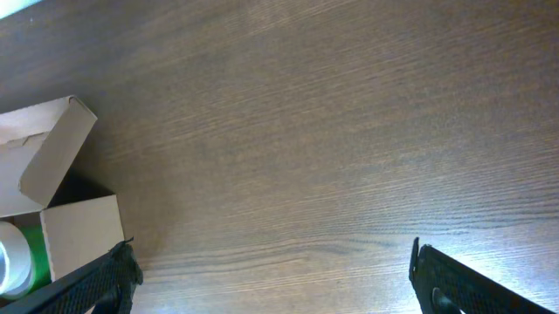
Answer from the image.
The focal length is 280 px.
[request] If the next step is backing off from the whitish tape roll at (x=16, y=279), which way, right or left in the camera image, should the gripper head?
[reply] right
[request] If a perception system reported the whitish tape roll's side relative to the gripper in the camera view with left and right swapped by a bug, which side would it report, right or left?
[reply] right
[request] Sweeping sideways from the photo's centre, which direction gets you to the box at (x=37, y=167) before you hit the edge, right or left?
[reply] left
